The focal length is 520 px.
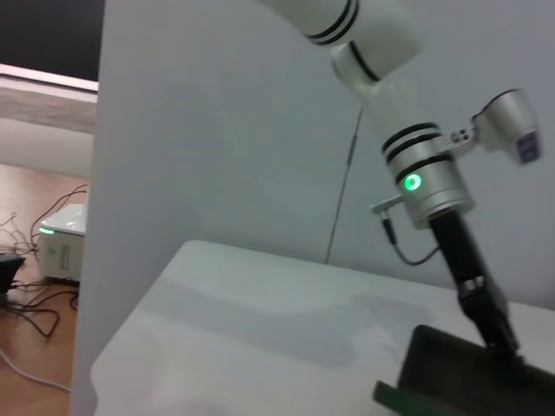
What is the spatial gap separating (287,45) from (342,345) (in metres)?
0.402

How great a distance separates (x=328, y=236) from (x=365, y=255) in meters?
0.066

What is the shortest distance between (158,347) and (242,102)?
1.229ft

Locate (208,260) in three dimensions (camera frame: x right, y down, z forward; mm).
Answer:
(-102, 70, 716)

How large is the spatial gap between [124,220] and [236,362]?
38.0cm

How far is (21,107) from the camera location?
446.1 centimetres

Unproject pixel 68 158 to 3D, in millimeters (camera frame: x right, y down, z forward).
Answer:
(-1472, -352, 3634)

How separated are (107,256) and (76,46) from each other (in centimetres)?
429.3

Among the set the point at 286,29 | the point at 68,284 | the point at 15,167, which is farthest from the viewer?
the point at 15,167

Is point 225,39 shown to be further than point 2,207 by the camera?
No

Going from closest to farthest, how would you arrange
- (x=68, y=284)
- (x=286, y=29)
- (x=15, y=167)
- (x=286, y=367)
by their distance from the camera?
(x=286, y=367) → (x=286, y=29) → (x=68, y=284) → (x=15, y=167)

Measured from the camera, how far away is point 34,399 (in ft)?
4.846

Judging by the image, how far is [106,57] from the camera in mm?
722

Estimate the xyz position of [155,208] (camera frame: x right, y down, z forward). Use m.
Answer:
(-0.191, -0.001, 0.786)

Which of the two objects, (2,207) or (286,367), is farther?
(2,207)

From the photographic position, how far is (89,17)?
4464 millimetres

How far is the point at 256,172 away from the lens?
0.767 metres

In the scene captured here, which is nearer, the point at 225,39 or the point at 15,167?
the point at 225,39

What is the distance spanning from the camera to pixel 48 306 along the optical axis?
6.389ft

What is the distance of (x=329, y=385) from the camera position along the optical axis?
490mm

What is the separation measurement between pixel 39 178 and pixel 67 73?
5.811ft

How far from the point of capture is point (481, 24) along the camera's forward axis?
28.01 inches

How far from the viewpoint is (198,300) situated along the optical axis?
1.970ft
